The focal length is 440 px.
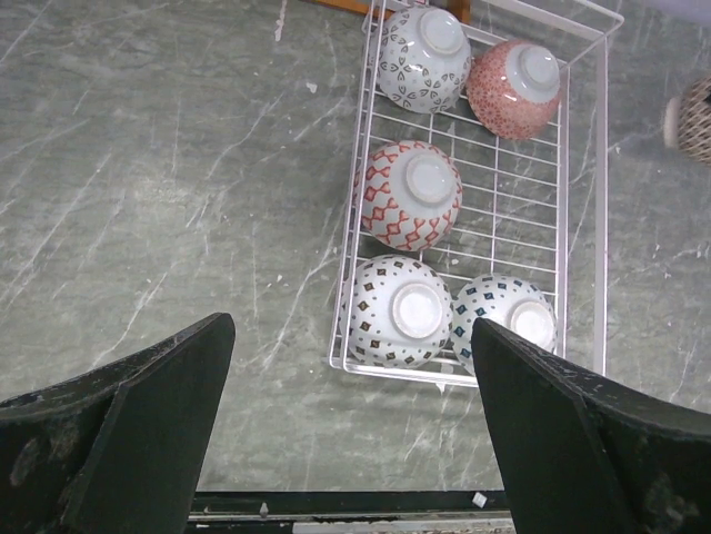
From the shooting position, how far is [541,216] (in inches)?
21.90

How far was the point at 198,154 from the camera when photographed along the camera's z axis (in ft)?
1.473

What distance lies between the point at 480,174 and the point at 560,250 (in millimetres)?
144

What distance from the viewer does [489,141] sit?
55.0 cm

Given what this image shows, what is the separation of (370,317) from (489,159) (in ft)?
0.944

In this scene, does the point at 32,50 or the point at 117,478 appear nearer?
the point at 117,478

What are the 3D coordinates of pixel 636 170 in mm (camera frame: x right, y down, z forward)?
(402, -141, 613)

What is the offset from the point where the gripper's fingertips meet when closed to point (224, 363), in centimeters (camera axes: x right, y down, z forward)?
(-4.4, 1.2, -0.5)

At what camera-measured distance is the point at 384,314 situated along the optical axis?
38.3 centimetres

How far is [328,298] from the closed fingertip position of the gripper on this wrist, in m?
0.316

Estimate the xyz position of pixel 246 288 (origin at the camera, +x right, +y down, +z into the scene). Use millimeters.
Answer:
(-110, 19, 443)

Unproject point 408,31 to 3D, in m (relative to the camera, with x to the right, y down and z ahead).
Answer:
(0.054, -0.237, 0.429)

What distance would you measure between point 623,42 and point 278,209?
0.586 m

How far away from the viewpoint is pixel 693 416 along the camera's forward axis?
68 millimetres

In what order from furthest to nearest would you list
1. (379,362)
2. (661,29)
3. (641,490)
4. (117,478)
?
(661,29)
(379,362)
(117,478)
(641,490)

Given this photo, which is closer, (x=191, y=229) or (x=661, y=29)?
(x=191, y=229)

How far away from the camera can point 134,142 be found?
0.433 meters

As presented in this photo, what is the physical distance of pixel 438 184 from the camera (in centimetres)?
40.4

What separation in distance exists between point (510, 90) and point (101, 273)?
0.454 metres

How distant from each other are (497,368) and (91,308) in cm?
40.0

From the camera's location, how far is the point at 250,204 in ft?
1.497

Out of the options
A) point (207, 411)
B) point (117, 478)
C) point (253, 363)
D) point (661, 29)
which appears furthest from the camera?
point (661, 29)

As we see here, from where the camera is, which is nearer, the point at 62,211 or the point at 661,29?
the point at 62,211

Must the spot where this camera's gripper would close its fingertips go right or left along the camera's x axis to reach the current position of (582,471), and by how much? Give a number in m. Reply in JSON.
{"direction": "right", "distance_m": 0.038}

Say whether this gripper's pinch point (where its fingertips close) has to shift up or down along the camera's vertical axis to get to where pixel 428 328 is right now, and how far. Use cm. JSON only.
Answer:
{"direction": "down", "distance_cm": 3.3}

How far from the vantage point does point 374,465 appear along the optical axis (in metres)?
0.453

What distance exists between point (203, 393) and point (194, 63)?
442 millimetres
